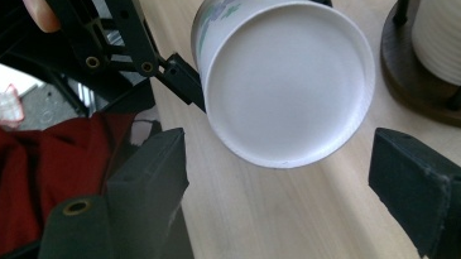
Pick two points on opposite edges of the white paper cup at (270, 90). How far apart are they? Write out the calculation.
Actual size ≈ 5.2 cm
Opposite edges: (244, 158), (306, 0)
Size in the image = √((306 − 244)² + (158 − 0)²) = 170 px
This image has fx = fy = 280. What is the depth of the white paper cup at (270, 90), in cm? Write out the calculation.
Depth = focal length × actual size ÷ size in the image = 280 × 5.2 ÷ 170 = 8.6 cm
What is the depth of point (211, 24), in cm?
9.9
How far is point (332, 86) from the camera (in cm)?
8.8
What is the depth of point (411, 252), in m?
0.153
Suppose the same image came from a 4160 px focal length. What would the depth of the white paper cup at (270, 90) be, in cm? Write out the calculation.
Depth = focal length × actual size ÷ size in the image = 4160 × 5.2 ÷ 170 = 127.2 cm
